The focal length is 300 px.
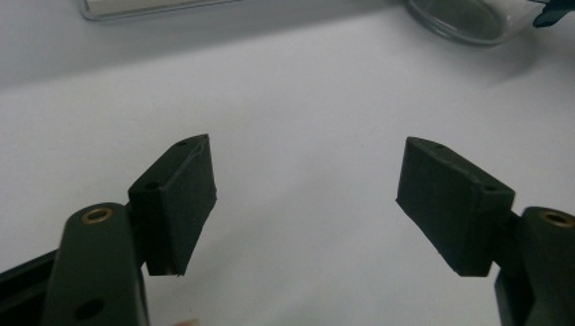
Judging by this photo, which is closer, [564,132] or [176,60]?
[176,60]

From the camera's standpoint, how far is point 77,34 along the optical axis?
0.188m

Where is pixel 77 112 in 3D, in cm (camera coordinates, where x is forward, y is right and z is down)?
(15.9, -11.5, -2.8)

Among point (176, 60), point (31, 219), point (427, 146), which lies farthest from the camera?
point (176, 60)

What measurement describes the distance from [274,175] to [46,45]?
0.528 feet

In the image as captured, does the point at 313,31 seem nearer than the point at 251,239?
No

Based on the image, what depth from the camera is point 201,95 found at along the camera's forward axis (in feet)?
0.599

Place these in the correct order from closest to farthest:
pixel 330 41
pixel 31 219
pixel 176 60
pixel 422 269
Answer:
pixel 31 219, pixel 422 269, pixel 176 60, pixel 330 41

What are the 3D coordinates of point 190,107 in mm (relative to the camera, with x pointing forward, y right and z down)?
(176, -58, -33)

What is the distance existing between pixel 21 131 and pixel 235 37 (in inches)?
5.58

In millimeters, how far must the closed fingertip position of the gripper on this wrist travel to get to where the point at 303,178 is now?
61

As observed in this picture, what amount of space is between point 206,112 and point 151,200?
0.114 m

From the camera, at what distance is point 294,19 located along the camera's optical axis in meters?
0.246

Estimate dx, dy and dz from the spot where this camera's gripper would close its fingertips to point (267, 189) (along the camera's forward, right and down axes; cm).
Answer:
(5.1, -1.5, 1.9)

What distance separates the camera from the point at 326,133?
0.615 feet

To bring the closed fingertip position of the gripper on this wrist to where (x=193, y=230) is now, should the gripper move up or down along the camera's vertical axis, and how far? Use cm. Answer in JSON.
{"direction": "down", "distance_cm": 2.5}

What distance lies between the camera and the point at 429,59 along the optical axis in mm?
256

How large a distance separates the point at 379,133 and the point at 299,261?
4.05 inches

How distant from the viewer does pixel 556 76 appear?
28.3 cm

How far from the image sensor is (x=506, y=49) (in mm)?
292

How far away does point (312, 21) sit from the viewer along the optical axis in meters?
0.250

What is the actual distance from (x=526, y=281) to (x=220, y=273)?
0.110m

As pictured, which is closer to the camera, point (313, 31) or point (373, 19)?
point (313, 31)

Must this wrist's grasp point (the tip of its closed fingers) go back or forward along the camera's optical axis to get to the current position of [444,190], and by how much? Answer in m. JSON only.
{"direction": "back", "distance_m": 0.023}

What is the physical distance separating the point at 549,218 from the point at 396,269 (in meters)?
0.091

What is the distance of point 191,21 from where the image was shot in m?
0.217

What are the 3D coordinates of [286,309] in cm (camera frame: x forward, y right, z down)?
(13.0, 0.0, 6.5)
